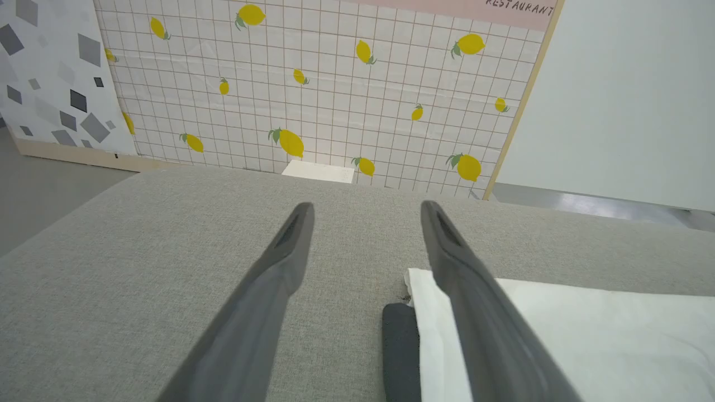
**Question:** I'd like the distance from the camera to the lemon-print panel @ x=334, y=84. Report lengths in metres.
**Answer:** 0.813 meters

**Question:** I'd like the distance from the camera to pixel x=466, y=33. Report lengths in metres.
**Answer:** 0.719 meters

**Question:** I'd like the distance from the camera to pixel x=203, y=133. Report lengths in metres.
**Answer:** 0.935 meters

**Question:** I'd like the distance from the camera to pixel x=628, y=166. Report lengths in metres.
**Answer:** 1.033 meters

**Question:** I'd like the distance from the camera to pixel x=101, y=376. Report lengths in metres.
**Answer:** 0.169 meters

